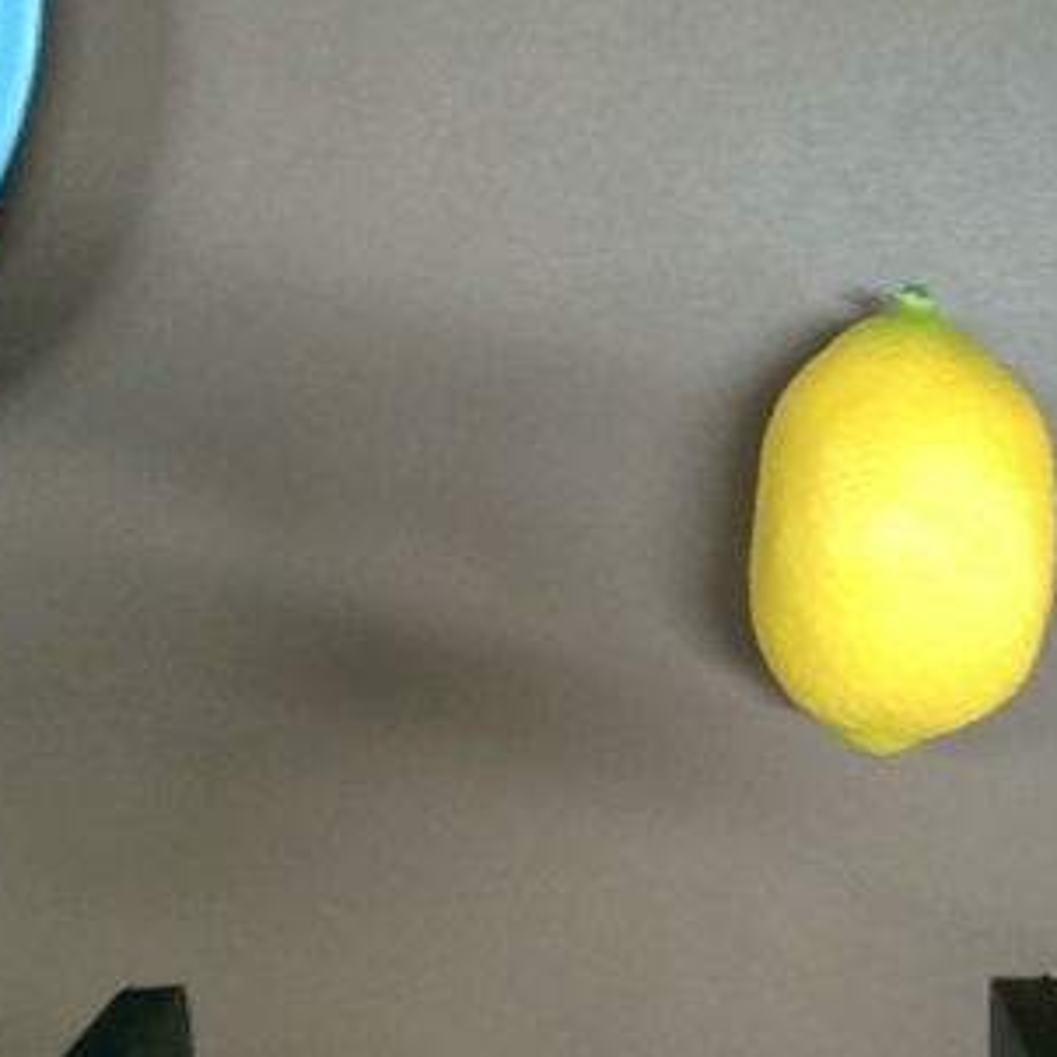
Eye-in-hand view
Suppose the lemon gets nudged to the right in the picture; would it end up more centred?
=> No.
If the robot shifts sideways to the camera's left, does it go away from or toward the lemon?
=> Away from.
